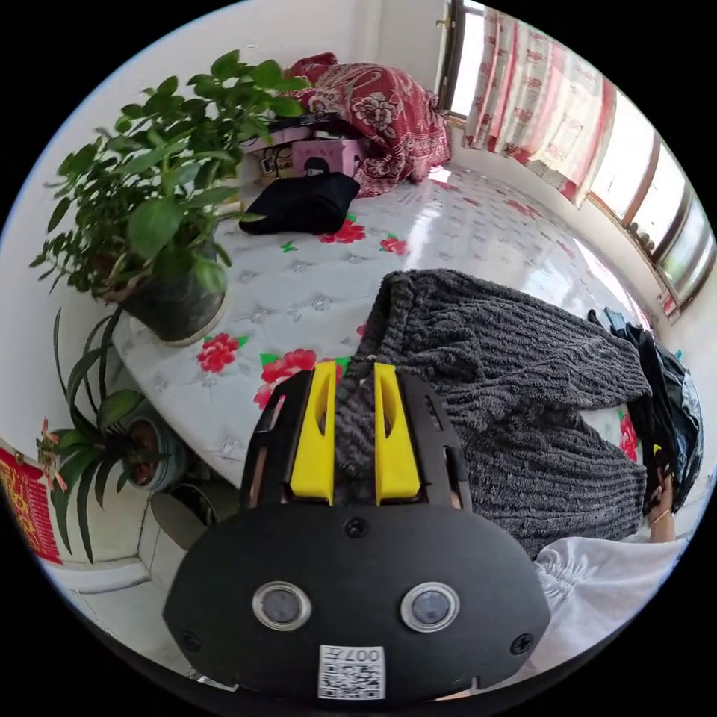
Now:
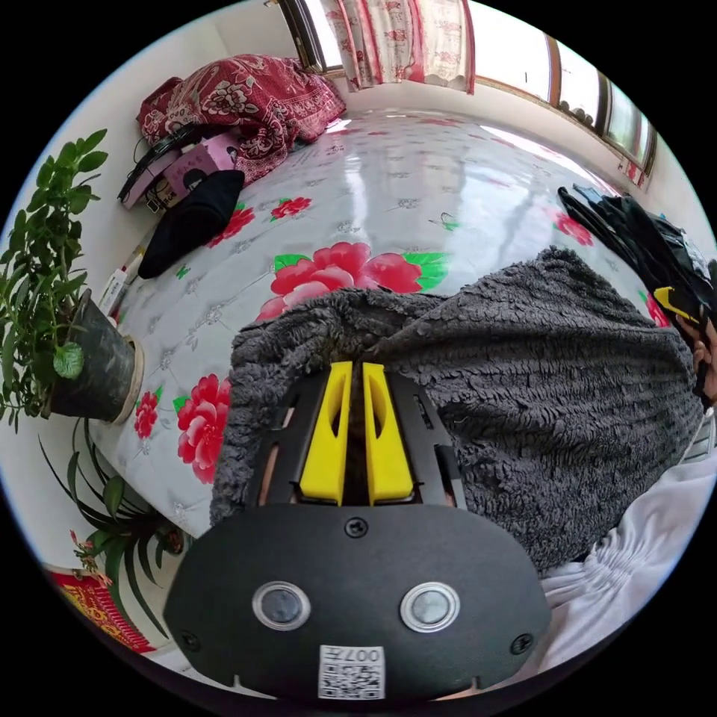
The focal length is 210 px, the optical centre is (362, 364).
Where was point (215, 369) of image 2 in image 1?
[315, 347]
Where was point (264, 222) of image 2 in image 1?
[373, 248]
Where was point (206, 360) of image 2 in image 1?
[307, 336]
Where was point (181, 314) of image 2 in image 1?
[283, 285]
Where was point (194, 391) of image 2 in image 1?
[288, 355]
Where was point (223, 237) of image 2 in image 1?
[335, 240]
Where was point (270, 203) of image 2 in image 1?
[380, 232]
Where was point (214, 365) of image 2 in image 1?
[315, 344]
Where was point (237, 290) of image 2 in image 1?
[346, 295]
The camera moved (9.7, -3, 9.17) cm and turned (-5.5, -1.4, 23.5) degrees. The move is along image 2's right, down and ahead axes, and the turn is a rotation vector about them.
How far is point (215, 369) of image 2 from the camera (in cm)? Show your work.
Match in image 1: (315, 347)
Lens distortion: too large to triangulate
Estimated depth ~ 20.4 cm
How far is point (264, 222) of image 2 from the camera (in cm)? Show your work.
Match in image 1: (373, 248)
Lens distortion: too large to triangulate
Estimated depth ~ 29.5 cm
